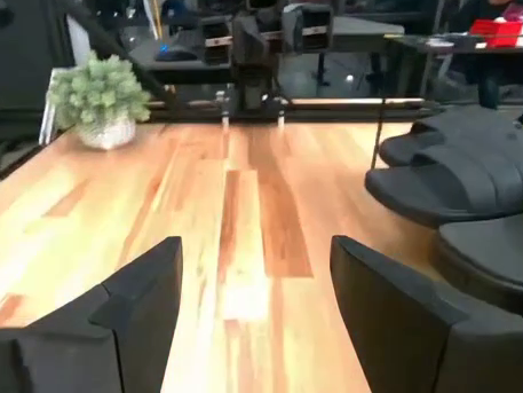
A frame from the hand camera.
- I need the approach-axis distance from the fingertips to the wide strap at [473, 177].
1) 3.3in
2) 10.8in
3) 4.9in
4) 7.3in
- 4
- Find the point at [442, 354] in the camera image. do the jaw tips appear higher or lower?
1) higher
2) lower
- 1
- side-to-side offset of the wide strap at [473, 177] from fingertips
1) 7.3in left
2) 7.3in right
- 2
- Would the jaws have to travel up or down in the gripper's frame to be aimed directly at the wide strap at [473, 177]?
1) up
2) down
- 2
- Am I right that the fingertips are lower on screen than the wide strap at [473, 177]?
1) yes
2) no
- 1
